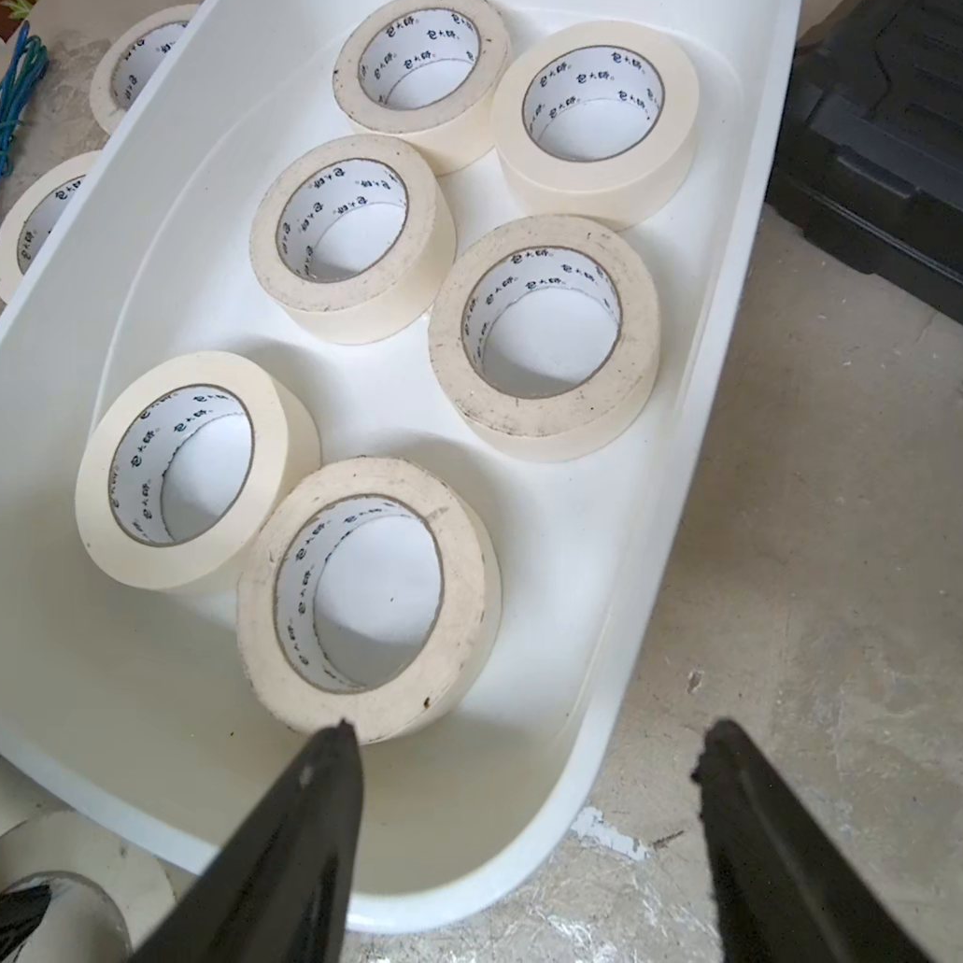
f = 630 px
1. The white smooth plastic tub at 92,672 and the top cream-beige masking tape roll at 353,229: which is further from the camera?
the top cream-beige masking tape roll
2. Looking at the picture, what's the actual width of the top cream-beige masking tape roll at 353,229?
0.109m
